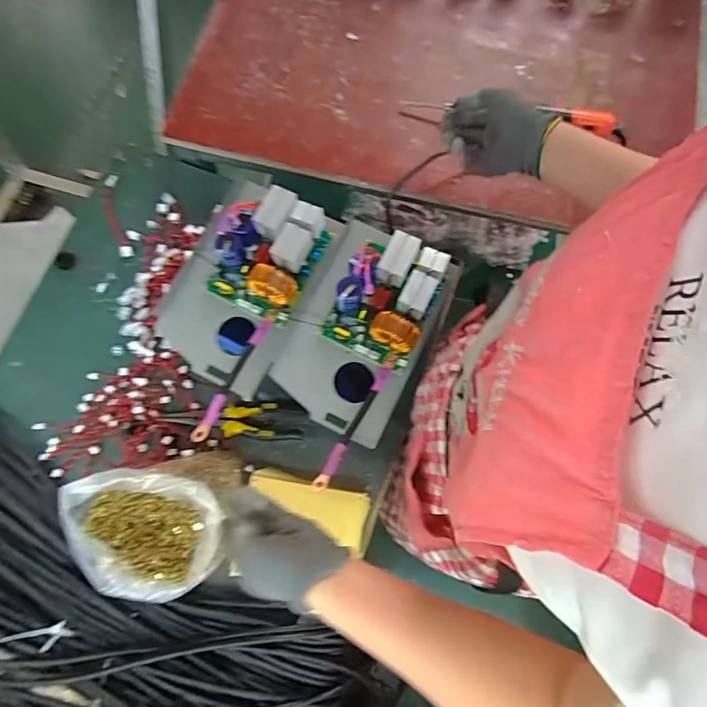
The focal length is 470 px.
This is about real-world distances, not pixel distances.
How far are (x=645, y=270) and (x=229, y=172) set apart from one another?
0.683 meters

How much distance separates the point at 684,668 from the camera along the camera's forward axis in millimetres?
160

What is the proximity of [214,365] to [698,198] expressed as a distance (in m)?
0.533

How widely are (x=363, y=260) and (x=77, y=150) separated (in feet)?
4.576

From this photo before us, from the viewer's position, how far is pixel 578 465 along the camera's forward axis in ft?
0.722

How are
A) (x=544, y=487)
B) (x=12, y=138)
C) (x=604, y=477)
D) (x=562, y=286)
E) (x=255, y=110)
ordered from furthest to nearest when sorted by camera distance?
1. (x=12, y=138)
2. (x=255, y=110)
3. (x=562, y=286)
4. (x=544, y=487)
5. (x=604, y=477)

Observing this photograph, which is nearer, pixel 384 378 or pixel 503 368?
pixel 503 368

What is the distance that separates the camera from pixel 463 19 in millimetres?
794

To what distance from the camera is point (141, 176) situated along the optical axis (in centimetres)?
76.9

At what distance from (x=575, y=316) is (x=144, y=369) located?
0.604m

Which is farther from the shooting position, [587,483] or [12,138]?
[12,138]

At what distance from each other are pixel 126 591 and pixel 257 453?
23.2 centimetres

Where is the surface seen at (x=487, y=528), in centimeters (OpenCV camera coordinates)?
(7.3, 9.5, 25.4)

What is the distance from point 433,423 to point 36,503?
546 mm

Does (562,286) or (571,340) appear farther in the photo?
(562,286)

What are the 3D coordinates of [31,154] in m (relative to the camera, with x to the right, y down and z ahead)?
(-0.989, -0.611, 1.447)

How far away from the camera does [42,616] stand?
593 millimetres

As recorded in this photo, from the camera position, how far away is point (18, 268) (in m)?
1.356

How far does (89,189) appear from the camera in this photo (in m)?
1.453

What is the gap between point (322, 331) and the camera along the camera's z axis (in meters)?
0.607

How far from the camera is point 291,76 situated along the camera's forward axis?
2.425 ft

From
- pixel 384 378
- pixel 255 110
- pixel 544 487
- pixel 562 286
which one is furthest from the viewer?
pixel 255 110

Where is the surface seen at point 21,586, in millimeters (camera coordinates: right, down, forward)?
(-426, 299, 607)
